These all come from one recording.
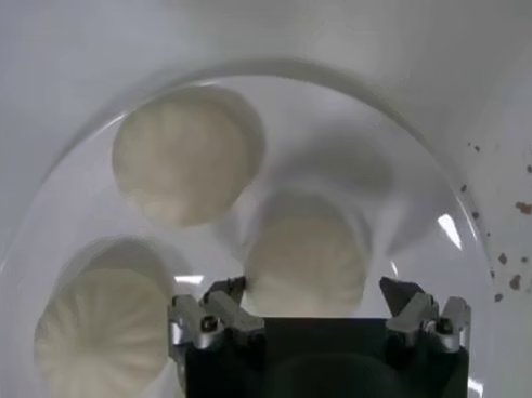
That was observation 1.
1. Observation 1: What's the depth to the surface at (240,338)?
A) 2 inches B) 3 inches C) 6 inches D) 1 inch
C)
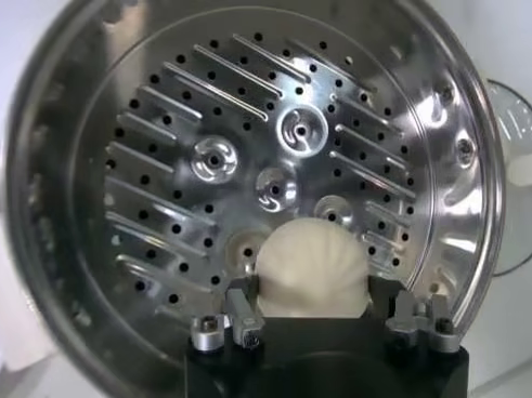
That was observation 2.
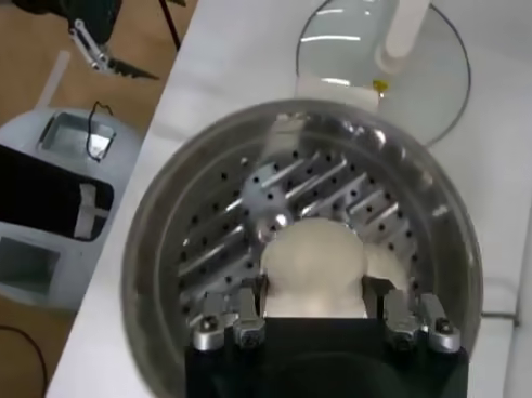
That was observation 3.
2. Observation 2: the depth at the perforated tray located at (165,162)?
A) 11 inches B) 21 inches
A)
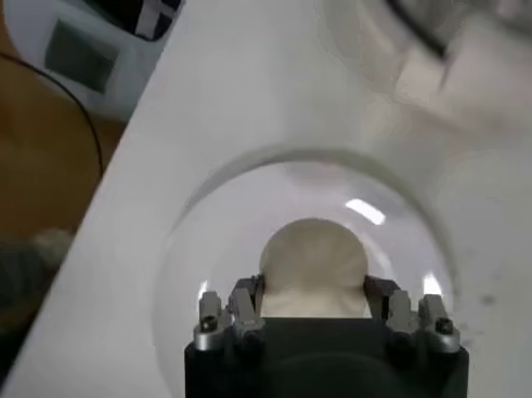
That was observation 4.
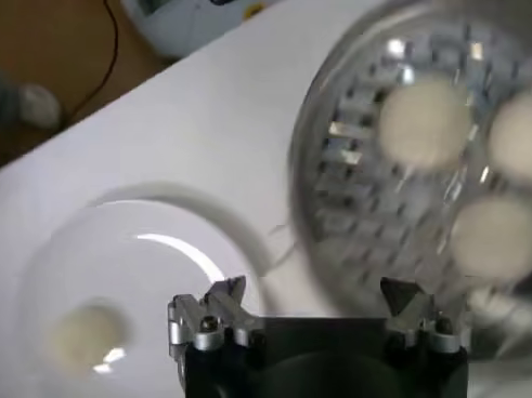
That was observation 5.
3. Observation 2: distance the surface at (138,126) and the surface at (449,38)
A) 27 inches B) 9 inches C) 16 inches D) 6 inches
B)
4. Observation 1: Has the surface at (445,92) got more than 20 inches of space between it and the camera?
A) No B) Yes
A)
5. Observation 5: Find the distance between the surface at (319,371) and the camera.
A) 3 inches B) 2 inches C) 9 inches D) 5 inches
D)
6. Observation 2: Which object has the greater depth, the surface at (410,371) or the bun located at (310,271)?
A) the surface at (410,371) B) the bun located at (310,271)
B)
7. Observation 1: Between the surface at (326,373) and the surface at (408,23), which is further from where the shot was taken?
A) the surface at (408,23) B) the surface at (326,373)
A)
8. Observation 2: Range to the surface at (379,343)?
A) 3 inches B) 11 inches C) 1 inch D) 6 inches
D)
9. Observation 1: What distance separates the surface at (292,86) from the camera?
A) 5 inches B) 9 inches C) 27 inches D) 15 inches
B)
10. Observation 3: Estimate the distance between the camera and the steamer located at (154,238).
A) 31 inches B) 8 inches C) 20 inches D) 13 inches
D)
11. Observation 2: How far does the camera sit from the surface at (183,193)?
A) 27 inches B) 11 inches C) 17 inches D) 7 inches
B)
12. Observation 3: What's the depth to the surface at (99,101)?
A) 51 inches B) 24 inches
A)
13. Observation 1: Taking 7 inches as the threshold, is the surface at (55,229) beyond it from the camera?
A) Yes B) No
A)
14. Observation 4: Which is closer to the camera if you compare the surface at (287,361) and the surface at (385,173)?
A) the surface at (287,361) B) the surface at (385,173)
A)
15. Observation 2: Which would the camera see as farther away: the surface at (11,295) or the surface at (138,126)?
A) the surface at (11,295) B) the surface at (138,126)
A)
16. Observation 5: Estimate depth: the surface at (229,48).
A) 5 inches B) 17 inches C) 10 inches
B)
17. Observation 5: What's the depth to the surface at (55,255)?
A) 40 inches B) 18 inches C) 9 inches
B)
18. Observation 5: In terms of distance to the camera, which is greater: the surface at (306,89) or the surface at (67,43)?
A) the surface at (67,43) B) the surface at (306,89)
A)
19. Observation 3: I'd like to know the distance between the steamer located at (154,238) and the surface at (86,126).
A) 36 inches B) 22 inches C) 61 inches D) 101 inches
A)
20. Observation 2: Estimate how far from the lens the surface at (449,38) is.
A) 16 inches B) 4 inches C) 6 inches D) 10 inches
D)
